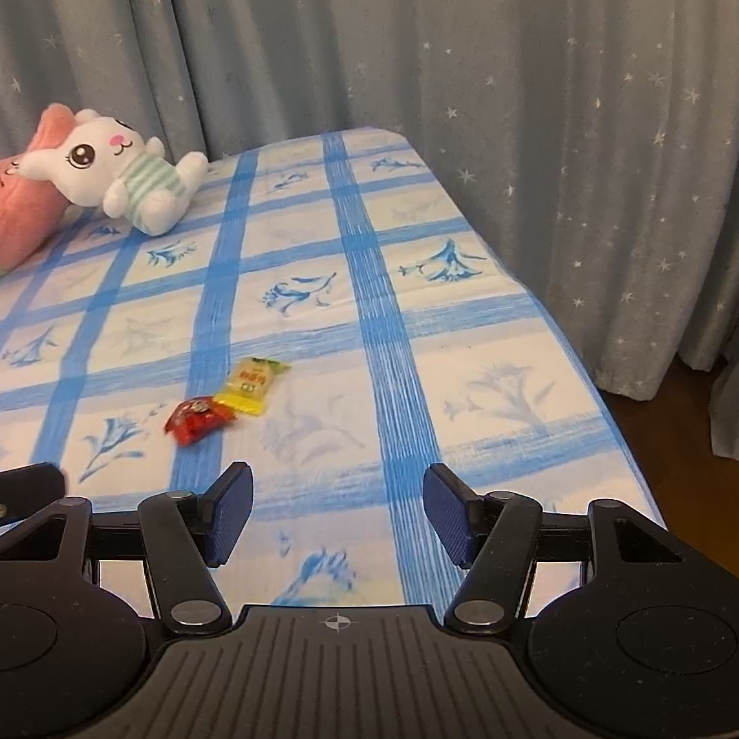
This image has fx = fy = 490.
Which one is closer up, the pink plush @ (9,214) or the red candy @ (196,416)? The red candy.
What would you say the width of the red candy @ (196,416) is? 1.3 inches.
